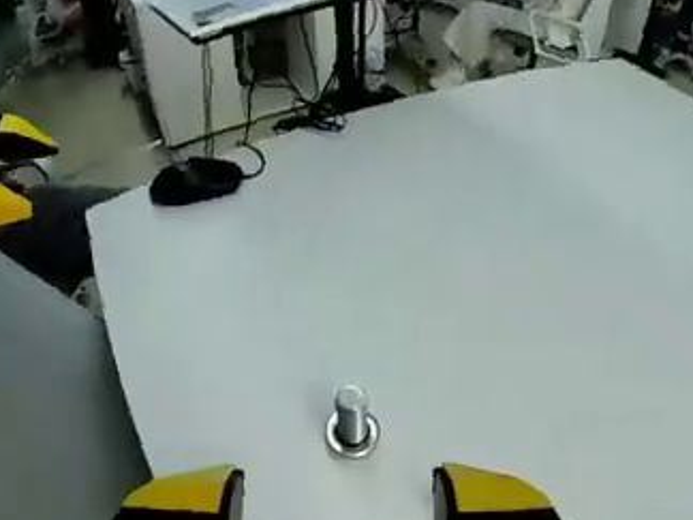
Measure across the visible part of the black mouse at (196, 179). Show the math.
Actual size ≈ 11.0 cm
Opposite edges: (150, 189), (243, 170)
Size in pixels = √((243 − 150)² + (189 − 170)²) = 95 px
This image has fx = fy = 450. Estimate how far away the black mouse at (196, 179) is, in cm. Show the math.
Distance = focal length × actual size / size in pixels = 450 × 11.0 / 95 = 52.1 cm
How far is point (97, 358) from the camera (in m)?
0.36
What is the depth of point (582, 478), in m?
0.26
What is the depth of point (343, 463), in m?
0.29
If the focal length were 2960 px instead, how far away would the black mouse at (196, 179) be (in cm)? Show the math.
Distance = focal length × actual size / size in pixels = 2960 × 11.0 / 95 = 342.7 cm
